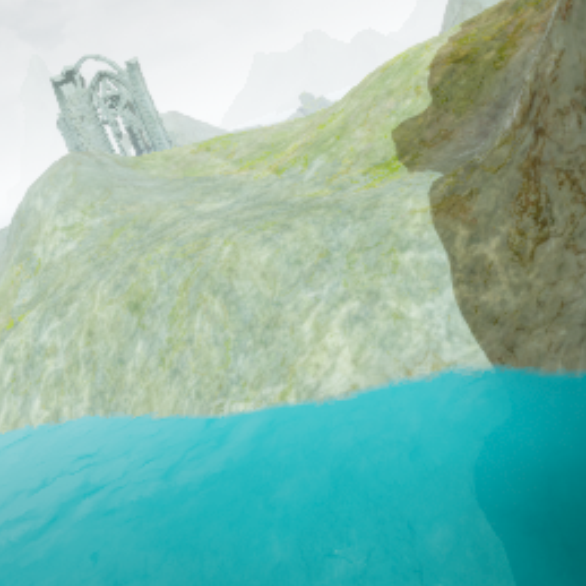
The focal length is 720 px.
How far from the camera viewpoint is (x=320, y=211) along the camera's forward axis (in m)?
22.5

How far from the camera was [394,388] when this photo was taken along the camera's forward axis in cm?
1734

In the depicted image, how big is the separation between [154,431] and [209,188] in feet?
42.5

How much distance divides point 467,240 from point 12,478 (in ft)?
54.5

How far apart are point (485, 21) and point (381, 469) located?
21.2m

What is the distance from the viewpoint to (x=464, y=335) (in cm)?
1726

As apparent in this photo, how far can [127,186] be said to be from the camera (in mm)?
32701

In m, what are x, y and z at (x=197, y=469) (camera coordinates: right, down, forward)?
(-2.45, 4.49, 19.33)

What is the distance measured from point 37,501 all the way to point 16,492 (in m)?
1.32

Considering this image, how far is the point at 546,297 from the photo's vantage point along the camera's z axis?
1629 centimetres

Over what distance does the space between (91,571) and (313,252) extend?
33.7 feet

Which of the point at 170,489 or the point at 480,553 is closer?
the point at 480,553

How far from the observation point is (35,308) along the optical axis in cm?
2771

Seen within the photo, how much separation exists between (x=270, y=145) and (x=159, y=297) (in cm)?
1455

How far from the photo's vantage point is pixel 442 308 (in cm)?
1795

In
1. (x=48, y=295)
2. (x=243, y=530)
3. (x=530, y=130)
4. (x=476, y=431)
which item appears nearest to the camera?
(x=476, y=431)

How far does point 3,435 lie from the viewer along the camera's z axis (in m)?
25.5

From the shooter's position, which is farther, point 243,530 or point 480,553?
point 243,530

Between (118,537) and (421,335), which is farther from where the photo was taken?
(118,537)

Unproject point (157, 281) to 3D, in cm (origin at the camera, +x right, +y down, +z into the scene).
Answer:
(-441, -46, 2372)

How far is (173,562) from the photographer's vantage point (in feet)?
59.5

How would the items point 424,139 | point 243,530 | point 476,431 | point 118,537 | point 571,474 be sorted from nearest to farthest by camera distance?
1. point 571,474
2. point 476,431
3. point 243,530
4. point 118,537
5. point 424,139

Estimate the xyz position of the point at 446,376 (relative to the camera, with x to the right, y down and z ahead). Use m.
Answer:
(3.54, 1.85, 16.82)
